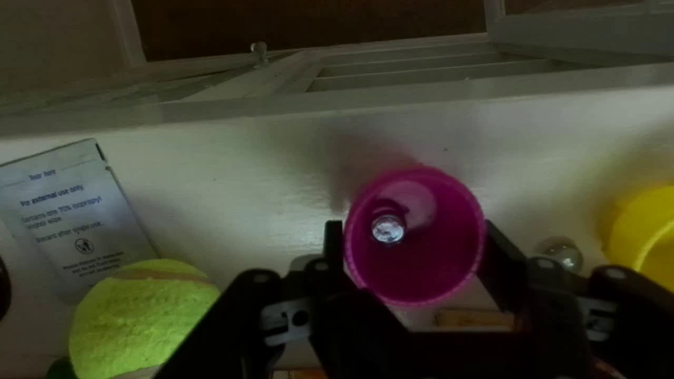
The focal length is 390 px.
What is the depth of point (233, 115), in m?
0.171
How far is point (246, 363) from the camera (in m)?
0.096
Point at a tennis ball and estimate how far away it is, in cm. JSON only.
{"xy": [142, 316], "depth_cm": 14.9}
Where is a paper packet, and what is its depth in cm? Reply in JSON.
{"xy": [79, 210], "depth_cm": 18.1}
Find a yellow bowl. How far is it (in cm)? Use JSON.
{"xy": [645, 226], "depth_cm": 15.8}
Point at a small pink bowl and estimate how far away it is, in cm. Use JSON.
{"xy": [420, 253], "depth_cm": 17.0}
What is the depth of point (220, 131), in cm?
16.8
